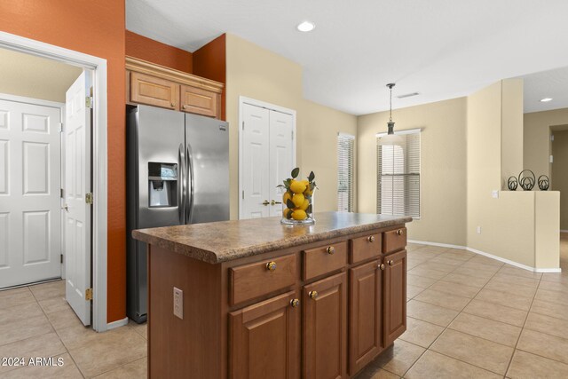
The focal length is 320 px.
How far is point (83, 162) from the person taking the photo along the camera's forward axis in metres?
2.62

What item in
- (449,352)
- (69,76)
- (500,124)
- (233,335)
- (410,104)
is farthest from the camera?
(410,104)

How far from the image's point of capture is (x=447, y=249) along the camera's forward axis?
19.2 ft

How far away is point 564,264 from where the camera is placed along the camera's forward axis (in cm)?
482

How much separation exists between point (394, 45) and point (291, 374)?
3618 mm

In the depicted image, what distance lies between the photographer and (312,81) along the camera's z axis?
196 inches

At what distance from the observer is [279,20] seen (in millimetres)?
3174

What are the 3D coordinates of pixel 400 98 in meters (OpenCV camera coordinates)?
(2.19, -1.70, 5.92)

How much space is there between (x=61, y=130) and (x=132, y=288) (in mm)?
2442

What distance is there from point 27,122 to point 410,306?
4.67 m

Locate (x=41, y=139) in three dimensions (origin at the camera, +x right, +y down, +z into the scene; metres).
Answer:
(-2.89, -0.59, 3.76)

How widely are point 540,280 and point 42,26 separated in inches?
227

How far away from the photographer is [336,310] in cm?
165

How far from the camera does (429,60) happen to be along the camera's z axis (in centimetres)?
413

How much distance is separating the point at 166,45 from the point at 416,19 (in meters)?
2.73

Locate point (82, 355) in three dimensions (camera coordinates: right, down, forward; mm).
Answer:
(-1393, 1145, 2180)

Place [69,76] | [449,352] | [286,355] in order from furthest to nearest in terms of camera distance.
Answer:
[69,76], [449,352], [286,355]

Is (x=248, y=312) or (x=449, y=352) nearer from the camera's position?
(x=248, y=312)

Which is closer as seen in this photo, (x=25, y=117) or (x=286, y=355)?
(x=286, y=355)

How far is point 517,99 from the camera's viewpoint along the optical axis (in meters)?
4.84

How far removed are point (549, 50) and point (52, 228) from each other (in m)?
6.44

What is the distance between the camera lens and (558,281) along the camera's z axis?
3.93 meters

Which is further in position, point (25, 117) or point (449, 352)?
point (25, 117)
